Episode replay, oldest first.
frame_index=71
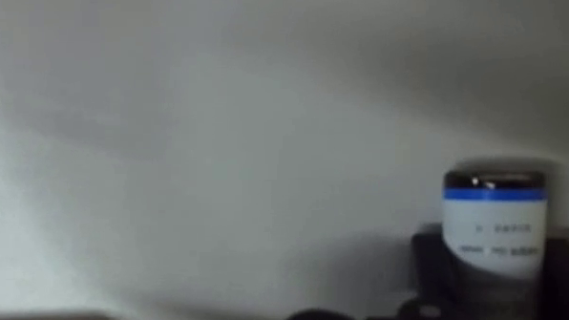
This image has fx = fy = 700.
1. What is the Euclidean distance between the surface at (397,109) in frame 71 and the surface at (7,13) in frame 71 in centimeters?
The distance is about 9.4 centimetres.
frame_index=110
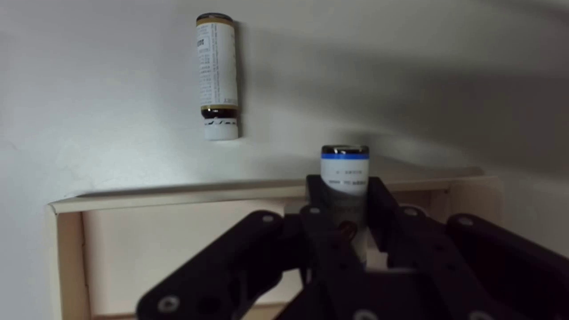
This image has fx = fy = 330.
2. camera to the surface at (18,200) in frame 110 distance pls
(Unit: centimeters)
21.4 centimetres, roughly.
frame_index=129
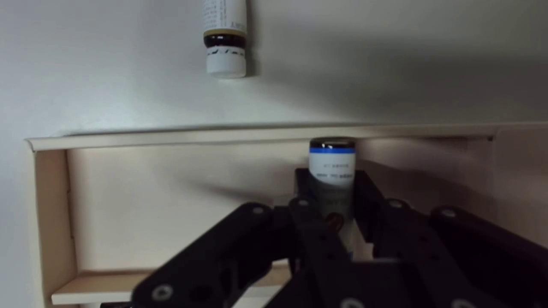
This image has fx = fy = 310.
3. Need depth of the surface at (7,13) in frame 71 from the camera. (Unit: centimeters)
The camera is 17.4 centimetres from the surface at (7,13) in frame 71.
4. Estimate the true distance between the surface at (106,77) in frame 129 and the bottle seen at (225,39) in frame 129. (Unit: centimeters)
Just about 7.4 centimetres.
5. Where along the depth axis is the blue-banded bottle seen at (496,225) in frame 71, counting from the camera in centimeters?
It's 14.6 centimetres away.
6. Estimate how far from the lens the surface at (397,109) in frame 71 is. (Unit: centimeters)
16.8 centimetres or so.
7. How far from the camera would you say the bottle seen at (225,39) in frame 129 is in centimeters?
Approximately 16.4 centimetres.
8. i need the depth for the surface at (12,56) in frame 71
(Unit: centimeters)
I'd estimate 17.4 centimetres.
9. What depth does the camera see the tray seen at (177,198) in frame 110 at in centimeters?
It's roughly 19.4 centimetres from the lens.
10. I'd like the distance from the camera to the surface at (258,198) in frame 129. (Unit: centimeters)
18.6 centimetres, roughly.
